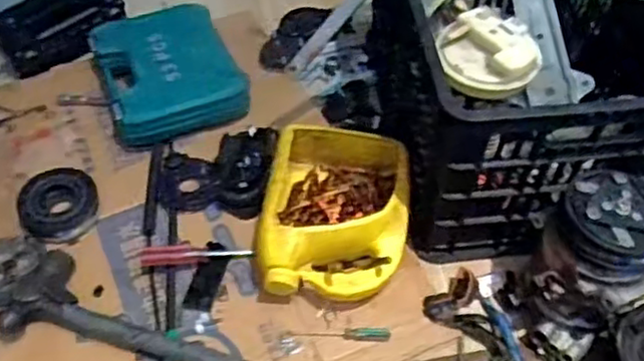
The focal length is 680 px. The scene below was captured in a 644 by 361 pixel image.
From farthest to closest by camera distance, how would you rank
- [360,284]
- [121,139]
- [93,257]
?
[121,139] → [93,257] → [360,284]

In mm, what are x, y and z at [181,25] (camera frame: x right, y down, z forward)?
(-236, -260, 1148)

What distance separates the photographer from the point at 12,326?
819 millimetres

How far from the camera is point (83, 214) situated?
951mm

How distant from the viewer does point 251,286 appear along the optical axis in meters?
0.87

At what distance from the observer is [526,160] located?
0.76 meters

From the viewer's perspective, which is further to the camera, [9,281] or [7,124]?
[7,124]

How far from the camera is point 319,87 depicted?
1135 mm

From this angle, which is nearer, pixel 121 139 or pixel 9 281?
pixel 9 281

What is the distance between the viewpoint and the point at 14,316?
0.82 metres

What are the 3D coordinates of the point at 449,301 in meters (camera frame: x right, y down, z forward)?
(0.158, 0.149, 0.844)

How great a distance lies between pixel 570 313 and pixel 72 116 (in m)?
0.78

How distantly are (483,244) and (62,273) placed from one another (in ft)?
1.77

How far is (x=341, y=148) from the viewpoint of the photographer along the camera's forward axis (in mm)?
923

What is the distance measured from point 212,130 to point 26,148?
0.974 feet

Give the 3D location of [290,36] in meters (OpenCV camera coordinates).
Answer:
(-0.053, -0.240, 1.144)

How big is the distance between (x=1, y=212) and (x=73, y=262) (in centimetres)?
16.9

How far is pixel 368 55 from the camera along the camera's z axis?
1.14 m

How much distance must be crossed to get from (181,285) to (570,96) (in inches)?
21.84

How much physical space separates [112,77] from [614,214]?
755 mm

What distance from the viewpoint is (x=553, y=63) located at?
87.4 cm

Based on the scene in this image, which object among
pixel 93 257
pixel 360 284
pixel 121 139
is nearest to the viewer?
pixel 360 284

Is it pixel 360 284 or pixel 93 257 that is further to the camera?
pixel 93 257
